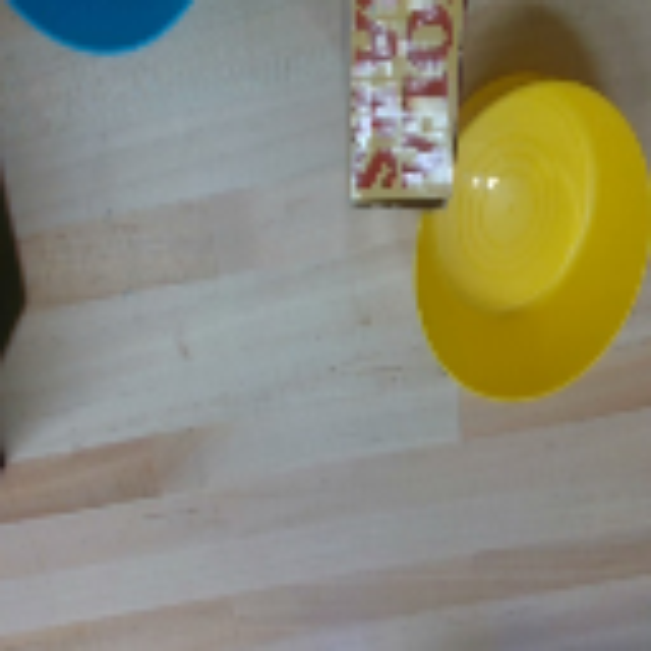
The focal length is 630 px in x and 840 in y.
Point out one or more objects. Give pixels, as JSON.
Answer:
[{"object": "granola bar", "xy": [409, 99]}]

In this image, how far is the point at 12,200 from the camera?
348 mm

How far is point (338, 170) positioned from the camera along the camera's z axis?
1.134 feet
